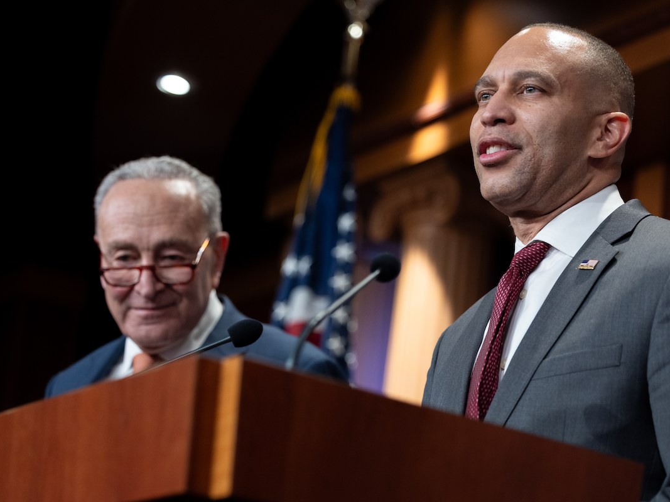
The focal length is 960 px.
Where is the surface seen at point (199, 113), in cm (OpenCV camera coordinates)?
(-92, -94, 655)

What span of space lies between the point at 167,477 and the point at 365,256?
18.6ft

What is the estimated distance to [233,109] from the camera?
21.3ft

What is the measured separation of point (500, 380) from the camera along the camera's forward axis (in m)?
1.68

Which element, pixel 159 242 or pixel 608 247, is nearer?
pixel 608 247

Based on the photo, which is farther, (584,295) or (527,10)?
(527,10)

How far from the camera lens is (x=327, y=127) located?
5717mm

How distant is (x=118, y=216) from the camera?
289 cm

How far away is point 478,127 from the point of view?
2016 millimetres

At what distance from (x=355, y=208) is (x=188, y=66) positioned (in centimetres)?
142

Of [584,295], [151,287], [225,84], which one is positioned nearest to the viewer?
[584,295]

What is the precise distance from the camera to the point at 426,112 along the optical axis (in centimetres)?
565

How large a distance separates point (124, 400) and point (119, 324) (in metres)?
1.88

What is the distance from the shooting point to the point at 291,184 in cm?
670

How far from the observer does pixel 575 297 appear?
164 cm

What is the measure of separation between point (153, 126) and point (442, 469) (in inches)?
234

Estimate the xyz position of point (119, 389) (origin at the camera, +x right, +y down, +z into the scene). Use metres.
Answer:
(-0.24, 0.15, 1.05)

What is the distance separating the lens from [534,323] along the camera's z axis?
165 centimetres

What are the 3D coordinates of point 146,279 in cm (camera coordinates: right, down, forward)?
(-55, 8, 279)

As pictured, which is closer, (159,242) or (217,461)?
(217,461)

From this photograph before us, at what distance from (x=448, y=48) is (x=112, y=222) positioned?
3370mm

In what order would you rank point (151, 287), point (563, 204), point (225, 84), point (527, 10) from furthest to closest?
1. point (225, 84)
2. point (527, 10)
3. point (151, 287)
4. point (563, 204)

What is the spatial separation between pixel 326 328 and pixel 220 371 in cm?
410
